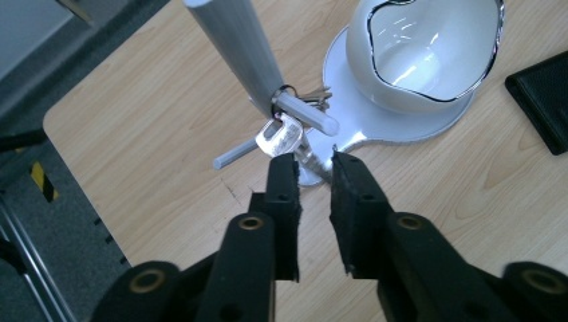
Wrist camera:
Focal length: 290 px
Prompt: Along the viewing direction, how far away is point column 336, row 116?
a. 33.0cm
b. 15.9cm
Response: a.

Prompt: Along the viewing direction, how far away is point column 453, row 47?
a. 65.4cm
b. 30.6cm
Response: b.

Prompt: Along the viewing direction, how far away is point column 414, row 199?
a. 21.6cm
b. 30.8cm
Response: b.

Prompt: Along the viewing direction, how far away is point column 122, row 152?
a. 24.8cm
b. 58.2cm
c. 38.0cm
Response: c.

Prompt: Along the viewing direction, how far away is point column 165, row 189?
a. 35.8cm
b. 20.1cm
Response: a.

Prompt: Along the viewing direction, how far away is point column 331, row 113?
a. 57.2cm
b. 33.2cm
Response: b.

